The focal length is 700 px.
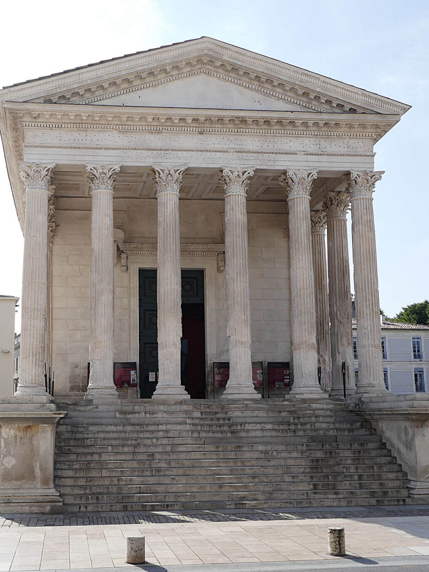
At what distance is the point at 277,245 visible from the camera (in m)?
30.2

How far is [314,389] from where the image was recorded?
2353cm

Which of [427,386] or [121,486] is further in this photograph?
[427,386]

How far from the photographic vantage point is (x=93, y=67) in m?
23.6

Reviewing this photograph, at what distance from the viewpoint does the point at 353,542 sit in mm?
12766

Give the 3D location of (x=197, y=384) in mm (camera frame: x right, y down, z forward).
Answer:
(-694, 4153, 29473)

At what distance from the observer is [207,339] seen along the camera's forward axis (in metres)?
29.4

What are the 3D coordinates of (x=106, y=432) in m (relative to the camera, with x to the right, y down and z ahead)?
(-3.09, 4.22, 20.10)

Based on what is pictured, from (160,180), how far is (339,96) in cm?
705

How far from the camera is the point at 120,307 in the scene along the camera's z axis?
2891cm

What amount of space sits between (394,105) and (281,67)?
426 cm

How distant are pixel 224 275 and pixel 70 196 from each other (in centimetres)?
716

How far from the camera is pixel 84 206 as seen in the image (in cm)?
2898

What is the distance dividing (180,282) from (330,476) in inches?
331

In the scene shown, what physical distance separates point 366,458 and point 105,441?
732 centimetres

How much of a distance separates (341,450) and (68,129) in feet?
44.7

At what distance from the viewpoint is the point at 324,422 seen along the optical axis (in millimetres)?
21756

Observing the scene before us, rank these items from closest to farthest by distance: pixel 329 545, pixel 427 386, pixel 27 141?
pixel 329 545
pixel 27 141
pixel 427 386

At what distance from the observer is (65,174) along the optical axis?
85.6 ft

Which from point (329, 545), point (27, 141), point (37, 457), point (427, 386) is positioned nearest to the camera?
point (329, 545)

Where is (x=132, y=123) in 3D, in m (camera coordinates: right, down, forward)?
(-2.79, -5.52, 24.03)

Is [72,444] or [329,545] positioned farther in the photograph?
[72,444]

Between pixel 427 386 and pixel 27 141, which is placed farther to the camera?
pixel 427 386
